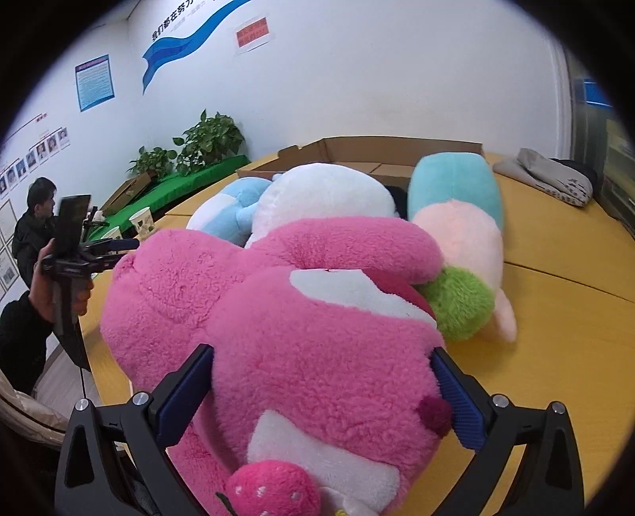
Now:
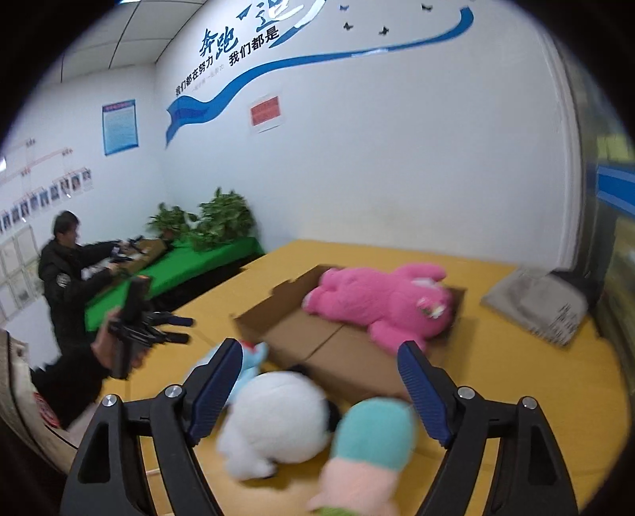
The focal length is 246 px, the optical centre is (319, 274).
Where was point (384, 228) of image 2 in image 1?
[380, 122]
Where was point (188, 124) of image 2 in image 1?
[168, 63]
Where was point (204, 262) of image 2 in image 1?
[193, 180]
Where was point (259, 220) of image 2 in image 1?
[248, 137]
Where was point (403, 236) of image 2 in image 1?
[399, 128]
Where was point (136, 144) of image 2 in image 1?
[112, 95]
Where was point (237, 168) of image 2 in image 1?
[223, 89]
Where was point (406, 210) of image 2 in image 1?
[400, 105]
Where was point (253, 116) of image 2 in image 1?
[239, 39]
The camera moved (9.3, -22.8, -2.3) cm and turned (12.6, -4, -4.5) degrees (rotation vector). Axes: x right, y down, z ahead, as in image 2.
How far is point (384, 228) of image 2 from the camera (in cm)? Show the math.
Match in image 1: (380, 122)
Lens distortion: too large to triangulate
Estimated depth ≈ 101.4 cm
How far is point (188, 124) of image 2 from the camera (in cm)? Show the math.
Match in image 1: (168, 63)
Lens distortion: too large to triangulate
Estimated depth ≈ 147.7 cm
